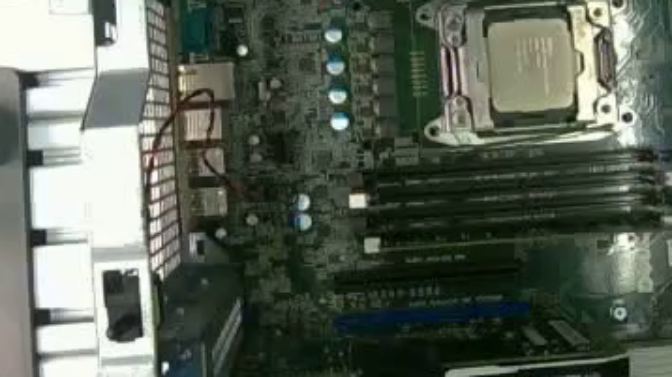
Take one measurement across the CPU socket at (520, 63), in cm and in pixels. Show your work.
Physical span ≈ 8.4 cm
Opposite edges: (441, 68), (615, 59)
Apparent span = √((615 − 441)² + (68 − 59)²) = 174 px
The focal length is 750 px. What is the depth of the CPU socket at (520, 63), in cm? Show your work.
Distance from the camera = focal length × physical span / apparent span = 750 × 8.4 / 174 = 36.2 cm
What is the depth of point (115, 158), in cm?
20.5
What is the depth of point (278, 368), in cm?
34.6
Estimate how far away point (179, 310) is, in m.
0.281
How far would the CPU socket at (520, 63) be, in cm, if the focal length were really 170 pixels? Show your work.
Distance from the camera = focal length × physical span / apparent span = 170 × 8.4 / 174 = 8.2 cm
